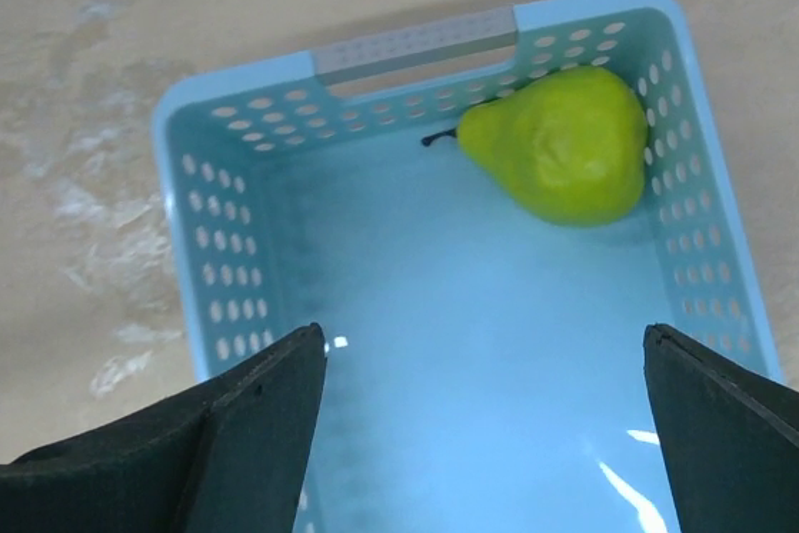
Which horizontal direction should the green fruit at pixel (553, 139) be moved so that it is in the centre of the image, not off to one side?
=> left
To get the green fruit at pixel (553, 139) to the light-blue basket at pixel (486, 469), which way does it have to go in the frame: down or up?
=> down
